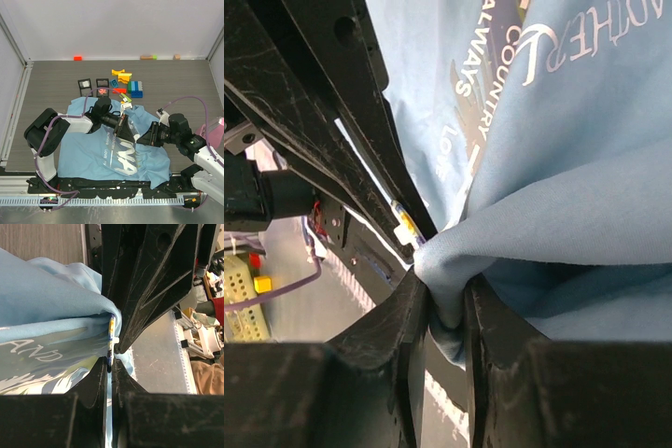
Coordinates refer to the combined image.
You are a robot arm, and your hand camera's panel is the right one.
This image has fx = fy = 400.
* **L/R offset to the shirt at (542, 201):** 3 cm right
